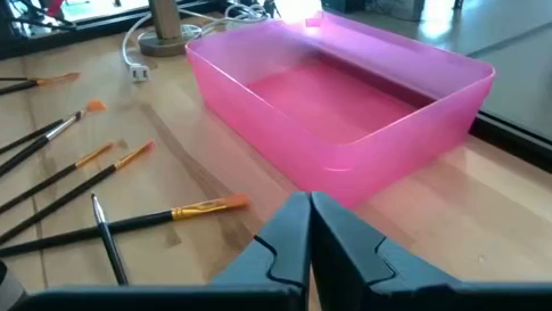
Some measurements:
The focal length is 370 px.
The direct distance between the surface at (494, 41) and the surface at (223, 40) works out to 291.1 cm.
For the surface at (423, 7) versus the surface at (501, 263), the deeper object is the surface at (423, 7).
Between the surface at (188, 280) and the surface at (436, 188), the greater distance from the camera belongs to the surface at (436, 188).
The range from the camera to the surface at (215, 124) is 38.6 cm.
The segment joining the surface at (215, 124) and the surface at (188, 280) has a length of 18.6 cm.
